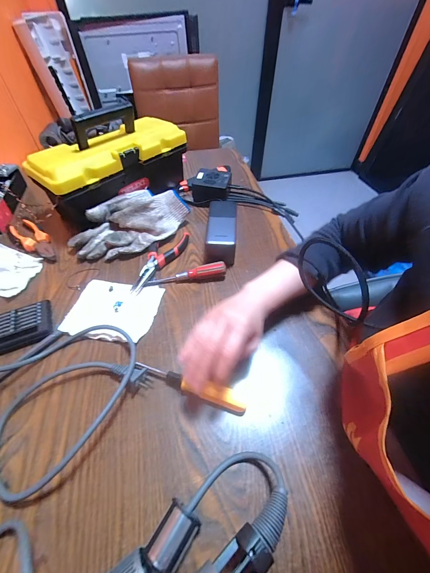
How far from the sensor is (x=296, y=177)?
1.982 meters

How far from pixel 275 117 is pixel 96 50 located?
1181 mm

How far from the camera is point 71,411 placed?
30.2 cm

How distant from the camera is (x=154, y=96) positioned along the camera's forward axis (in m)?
1.106

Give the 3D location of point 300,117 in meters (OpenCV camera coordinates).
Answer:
(0.613, -1.209, 1.803)

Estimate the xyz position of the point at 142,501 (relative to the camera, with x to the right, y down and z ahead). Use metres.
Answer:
(-0.072, 0.212, 0.249)

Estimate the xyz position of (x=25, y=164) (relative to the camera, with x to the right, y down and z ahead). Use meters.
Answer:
(-0.342, -0.220, 0.455)

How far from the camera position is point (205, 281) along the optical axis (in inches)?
17.06

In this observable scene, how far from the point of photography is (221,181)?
55.6 cm

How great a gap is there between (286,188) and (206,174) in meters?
1.658

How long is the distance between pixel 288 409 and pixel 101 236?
1.380 ft

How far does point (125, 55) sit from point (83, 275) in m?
1.414

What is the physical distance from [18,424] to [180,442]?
0.189 metres

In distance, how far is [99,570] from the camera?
21.8 cm

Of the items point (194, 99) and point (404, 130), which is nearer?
point (194, 99)

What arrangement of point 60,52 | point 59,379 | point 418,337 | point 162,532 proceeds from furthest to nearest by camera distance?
point 60,52
point 59,379
point 162,532
point 418,337

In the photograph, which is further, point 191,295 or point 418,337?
point 191,295

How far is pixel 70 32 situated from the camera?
42.59 inches

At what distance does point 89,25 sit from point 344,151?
178.1cm

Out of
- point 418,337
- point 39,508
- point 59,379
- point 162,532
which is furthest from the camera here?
point 59,379

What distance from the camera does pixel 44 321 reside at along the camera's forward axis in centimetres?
36.5

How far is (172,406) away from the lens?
306 millimetres

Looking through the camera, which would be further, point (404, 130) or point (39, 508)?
point (404, 130)
